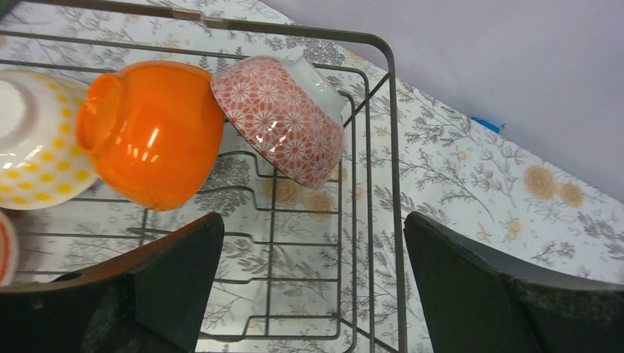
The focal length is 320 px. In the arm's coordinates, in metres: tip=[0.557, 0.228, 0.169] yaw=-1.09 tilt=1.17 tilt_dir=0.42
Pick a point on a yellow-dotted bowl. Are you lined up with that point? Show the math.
Yellow-dotted bowl: at (46, 170)
Going straight down, the gripper lands at: (291, 247)
Gap right in the image ≈ -0.188 m
Gap up in the image ≈ 0.050 m
Image right, in the arm's axes = (cos(yaw), sin(yaw)) = (cos(-1.09), sin(-1.09)) = (0.462, -0.887)
Image up, in the arm's axes = (-sin(yaw), cos(yaw)) = (0.887, 0.462)
Move = gap right × image right + gap up × image up = -0.188 × (0.462, -0.887) + 0.050 × (0.887, 0.462) = (-0.043, 0.190) m
New position = tip + move = (0.557, 0.228) + (-0.043, 0.190) = (0.514, 0.418) m
Length of the move = √((-0.043)² + 0.190²) = 0.195 m
Lined up (within 0.02 m)? 0.195 ≥ 0.02, so no
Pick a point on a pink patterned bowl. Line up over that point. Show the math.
Pink patterned bowl: at (278, 99)
Going straight down, the gripper lands at: (291, 247)
Gap right in the image ≈ -0.018 m
Gap up in the image ≈ 0.079 m
Image right, in the arm's axes = (cos(yaw), sin(yaw)) = (cos(-1.09), sin(-1.09)) = (0.462, -0.887)
Image up, in the arm's axes = (-sin(yaw), cos(yaw)) = (0.887, 0.462)
Move = gap right × image right + gap up × image up = -0.018 × (0.462, -0.887) + 0.079 × (0.887, 0.462) = (0.062, 0.052) m
New position = tip + move = (0.557, 0.228) + (0.062, 0.052) = (0.619, 0.280) m
Length of the move = √(0.062² + 0.052²) = 0.081 m
Lined up before the move (within 0.02 m)? 0.081 ≥ 0.02, so no
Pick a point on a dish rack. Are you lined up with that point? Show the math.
Dish rack: at (341, 318)
Going straight down, the gripper lands at: (291, 247)
Gap right in the image ≈ 0.046 m
Gap up in the image ≈ -0.063 m
Image right, in the arm's axes = (cos(yaw), sin(yaw)) = (cos(-1.09), sin(-1.09)) = (0.462, -0.887)
Image up, in the arm's axes = (-sin(yaw), cos(yaw)) = (0.887, 0.462)
Move = gap right × image right + gap up × image up = 0.046 × (0.462, -0.887) + (-0.063) × (0.887, 0.462) = (-0.035, -0.070) m
New position = tip + move = (0.557, 0.228) + (-0.035, -0.070) = (0.522, 0.158) m
Length of the move = √((-0.035)² + (-0.070)²) = 0.078 m
Lined up (within 0.02 m)? 0.078 ≥ 0.02, so no
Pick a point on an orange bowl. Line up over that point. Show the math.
Orange bowl: at (150, 114)
Going straight down, the gripper lands at: (291, 247)
Gap right in the image ≈ -0.096 m
Gap up in the image ≈ 0.071 m
Image right, in the arm's axes = (cos(yaw), sin(yaw)) = (cos(-1.09), sin(-1.09)) = (0.462, -0.887)
Image up, in the arm's axes = (-sin(yaw), cos(yaw)) = (0.887, 0.462)
Move = gap right × image right + gap up × image up = -0.096 × (0.462, -0.887) + 0.071 × (0.887, 0.462) = (0.019, 0.118) m
New position = tip + move = (0.557, 0.228) + (0.019, 0.118) = (0.576, 0.346) m
Length of the move = √(0.019² + 0.118²) = 0.120 m
Lined up before the move (within 0.02 m)? 0.120 ≥ 0.02, so no
